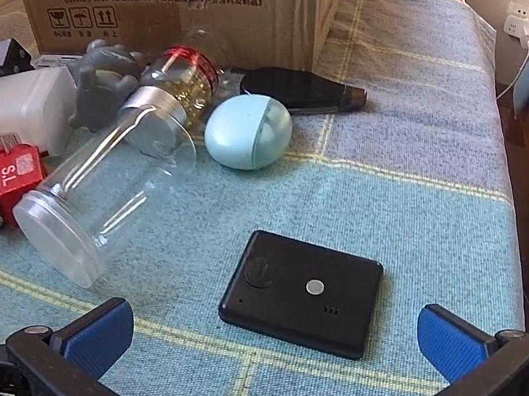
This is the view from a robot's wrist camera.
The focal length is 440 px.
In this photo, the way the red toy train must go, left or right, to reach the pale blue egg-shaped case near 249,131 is right.
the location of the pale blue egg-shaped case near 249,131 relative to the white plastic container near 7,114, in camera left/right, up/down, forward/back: 15.3 cm right, 1.5 cm down and 1.3 cm forward
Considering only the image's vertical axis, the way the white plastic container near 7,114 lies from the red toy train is up.
